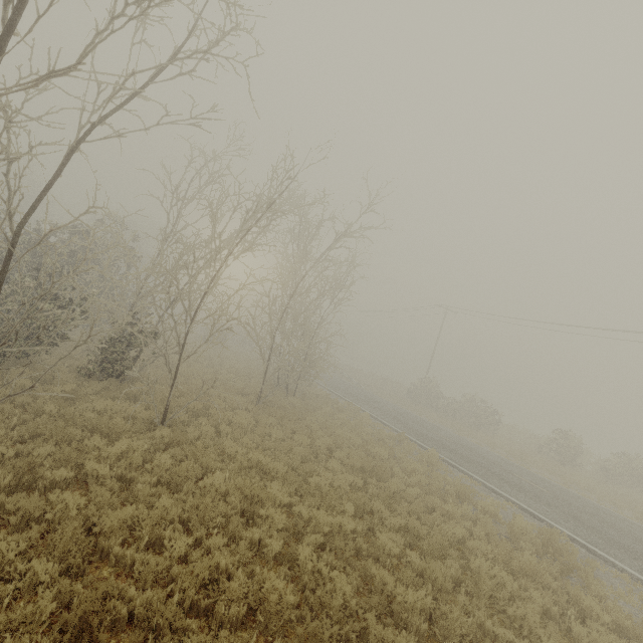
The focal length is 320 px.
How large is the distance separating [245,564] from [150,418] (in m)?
6.16

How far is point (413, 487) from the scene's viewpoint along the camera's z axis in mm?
11469

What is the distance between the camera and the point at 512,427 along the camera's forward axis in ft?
107

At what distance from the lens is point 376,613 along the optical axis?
17.1 feet

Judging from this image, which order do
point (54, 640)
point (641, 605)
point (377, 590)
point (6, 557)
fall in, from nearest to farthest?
point (54, 640)
point (6, 557)
point (377, 590)
point (641, 605)

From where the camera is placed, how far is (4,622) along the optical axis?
11.6ft

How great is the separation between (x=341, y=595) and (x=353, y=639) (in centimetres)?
52

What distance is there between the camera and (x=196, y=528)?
6.22 m

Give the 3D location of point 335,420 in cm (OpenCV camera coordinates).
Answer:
(76, 556, 1805)

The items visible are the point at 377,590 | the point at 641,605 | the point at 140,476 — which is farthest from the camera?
the point at 641,605

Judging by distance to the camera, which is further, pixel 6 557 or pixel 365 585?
pixel 365 585

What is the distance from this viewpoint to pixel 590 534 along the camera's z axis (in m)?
11.4

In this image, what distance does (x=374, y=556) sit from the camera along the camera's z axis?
6.93m

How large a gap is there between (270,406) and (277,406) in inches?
43.6

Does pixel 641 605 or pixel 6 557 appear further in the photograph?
pixel 641 605

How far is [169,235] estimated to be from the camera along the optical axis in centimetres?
1387

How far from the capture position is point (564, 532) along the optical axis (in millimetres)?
11039

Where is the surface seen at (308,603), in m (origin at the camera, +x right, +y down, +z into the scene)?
(-0.21, 4.69, 5.36)

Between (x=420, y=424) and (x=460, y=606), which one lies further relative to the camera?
(x=420, y=424)

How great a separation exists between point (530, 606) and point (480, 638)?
2078 mm

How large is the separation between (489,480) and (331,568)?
11.4m

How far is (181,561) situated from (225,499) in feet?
7.06

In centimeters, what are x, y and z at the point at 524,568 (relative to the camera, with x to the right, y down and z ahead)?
(477, 578, 754)
